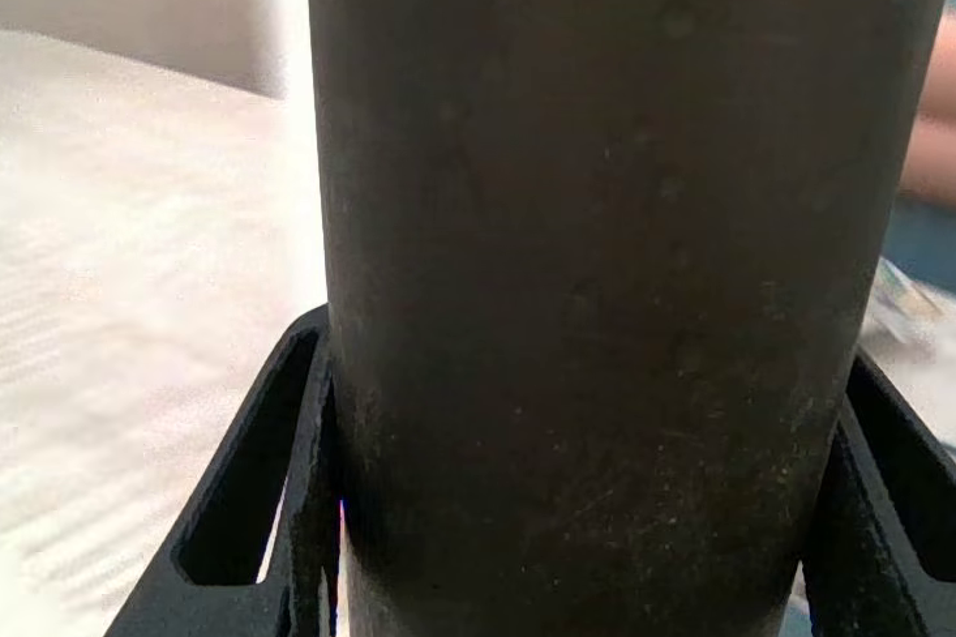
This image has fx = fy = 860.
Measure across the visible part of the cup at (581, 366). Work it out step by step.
True span ≈ 4.9 cm
Edges: (333, 366), (848, 366)
Span in pixels = 848 - 333 = 515 px
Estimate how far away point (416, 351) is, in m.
0.075
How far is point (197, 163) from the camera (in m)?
0.721
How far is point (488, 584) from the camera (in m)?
0.082
